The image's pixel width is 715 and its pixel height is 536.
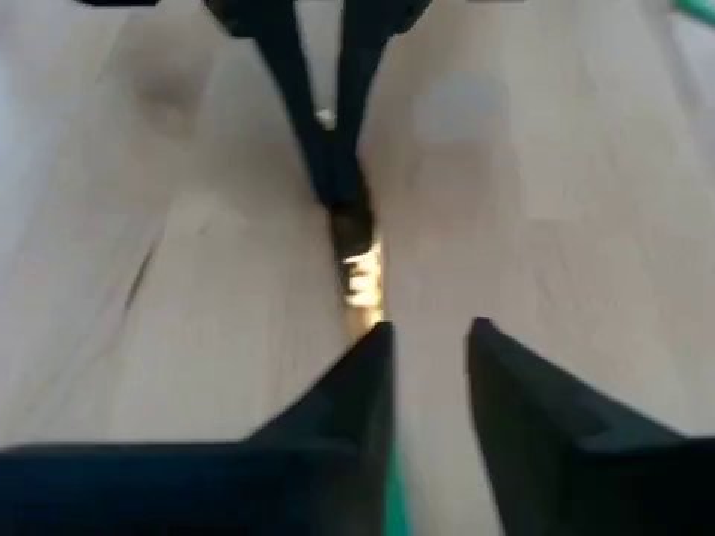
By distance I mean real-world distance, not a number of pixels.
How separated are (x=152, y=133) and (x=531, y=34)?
0.196m

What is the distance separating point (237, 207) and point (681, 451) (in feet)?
0.545

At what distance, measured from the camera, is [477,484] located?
141mm

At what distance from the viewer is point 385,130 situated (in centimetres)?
20.9

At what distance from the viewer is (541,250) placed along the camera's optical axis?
0.604ft

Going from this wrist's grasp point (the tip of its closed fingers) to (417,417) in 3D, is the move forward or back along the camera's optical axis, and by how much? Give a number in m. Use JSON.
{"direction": "forward", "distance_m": 0.041}

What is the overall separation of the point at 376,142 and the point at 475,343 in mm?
132

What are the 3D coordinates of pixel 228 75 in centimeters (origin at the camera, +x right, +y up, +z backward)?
(-5.7, 8.6, -21.9)

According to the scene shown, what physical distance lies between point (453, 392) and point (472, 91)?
0.145 meters

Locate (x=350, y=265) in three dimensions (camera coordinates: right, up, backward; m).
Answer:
(-0.002, 0.001, -0.172)

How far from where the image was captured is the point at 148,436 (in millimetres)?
142

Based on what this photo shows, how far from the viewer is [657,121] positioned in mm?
226

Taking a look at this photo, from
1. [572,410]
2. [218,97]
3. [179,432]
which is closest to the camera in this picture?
[572,410]

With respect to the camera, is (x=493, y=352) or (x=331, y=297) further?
(x=331, y=297)

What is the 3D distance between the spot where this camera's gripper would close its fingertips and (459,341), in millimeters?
58

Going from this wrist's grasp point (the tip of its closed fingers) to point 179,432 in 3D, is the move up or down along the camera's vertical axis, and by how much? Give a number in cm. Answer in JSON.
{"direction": "down", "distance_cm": 2.9}

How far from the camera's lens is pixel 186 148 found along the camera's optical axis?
0.646 ft

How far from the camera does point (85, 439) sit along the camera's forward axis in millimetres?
141

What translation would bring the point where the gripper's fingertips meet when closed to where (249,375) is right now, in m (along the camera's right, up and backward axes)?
(-0.050, -0.015, -0.044)

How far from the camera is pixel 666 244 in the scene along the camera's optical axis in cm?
19.0

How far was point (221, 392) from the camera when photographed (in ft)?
0.491

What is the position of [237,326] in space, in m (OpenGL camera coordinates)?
(-0.039, -0.019, -0.160)

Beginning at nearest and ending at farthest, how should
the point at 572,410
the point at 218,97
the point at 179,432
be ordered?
the point at 572,410 → the point at 179,432 → the point at 218,97

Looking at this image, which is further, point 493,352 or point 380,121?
point 380,121

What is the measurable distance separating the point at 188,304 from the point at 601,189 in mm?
171

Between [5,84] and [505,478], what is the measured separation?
0.791 ft
